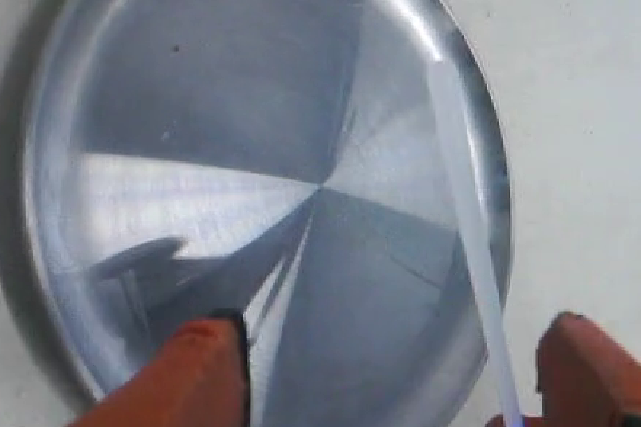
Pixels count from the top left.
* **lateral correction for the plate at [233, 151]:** Left.
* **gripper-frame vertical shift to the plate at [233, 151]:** Down 24 mm.
